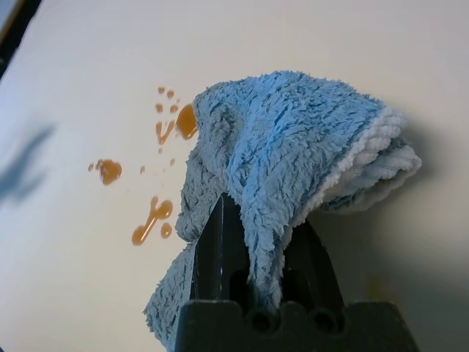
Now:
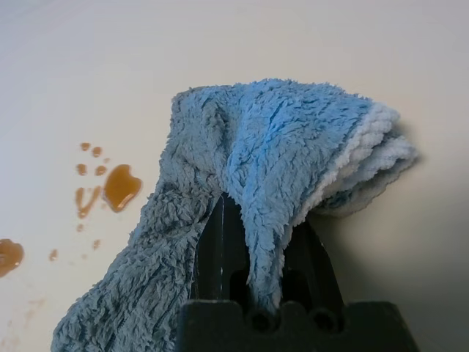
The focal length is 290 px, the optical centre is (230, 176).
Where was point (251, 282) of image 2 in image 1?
moved
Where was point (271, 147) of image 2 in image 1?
moved
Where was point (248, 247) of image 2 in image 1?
on the gripper
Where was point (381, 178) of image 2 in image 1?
moved
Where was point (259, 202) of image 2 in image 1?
moved
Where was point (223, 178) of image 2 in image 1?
moved
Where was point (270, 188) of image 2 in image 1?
moved
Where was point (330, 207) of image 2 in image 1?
on the gripper
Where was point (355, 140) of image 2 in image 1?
moved
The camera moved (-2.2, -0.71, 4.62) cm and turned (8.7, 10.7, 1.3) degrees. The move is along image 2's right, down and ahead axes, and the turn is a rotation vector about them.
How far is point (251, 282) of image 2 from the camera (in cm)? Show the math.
In image 1: it moved, so can't triangulate
Depth ≈ 7.5 cm
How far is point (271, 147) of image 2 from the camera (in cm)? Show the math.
In image 1: it moved, so can't triangulate
Depth ≈ 9.3 cm
